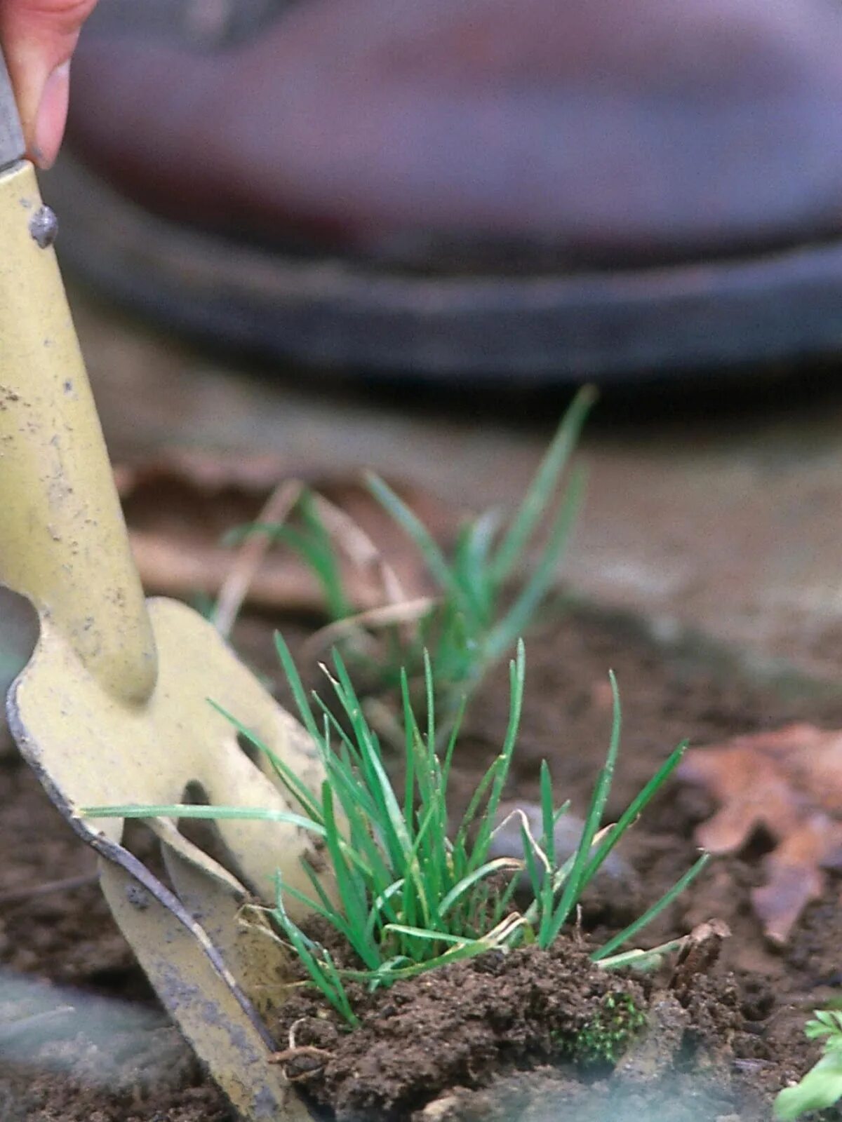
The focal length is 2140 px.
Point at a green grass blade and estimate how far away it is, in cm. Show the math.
Position in the image: (591, 822)
Endpoints: (550, 942), (613, 674)
Size in the image = sqrt((613 - 550)^2 + (942 - 674)^2) = 275 px
Real size ≈ 3.7 cm
Depth = focal length * real size / size in the image = 2140 * 3.7 / 275 = 28.8 cm
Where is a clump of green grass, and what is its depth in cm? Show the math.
Position in the image: (418, 843)
Endpoints: (85, 811), (678, 892)
Size in the image = sqrt((678 - 85)^2 + (892 - 811)^2) = 599 px
Real size ≈ 8.2 cm
Depth = focal length * real size / size in the image = 2140 * 8.2 / 599 = 29.3 cm
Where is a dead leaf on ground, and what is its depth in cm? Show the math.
Position in the image: (239, 498)
Endpoints: (125, 512), (448, 538)
Size in the image = sqrt((448 - 125)^2 + (538 - 512)^2) = 324 px
Real size ≈ 7.4 cm
Depth = focal length * real size / size in the image = 2140 * 7.4 / 324 = 48.9 cm
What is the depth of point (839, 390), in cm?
56.4
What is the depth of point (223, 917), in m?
0.298
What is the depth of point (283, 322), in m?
0.580
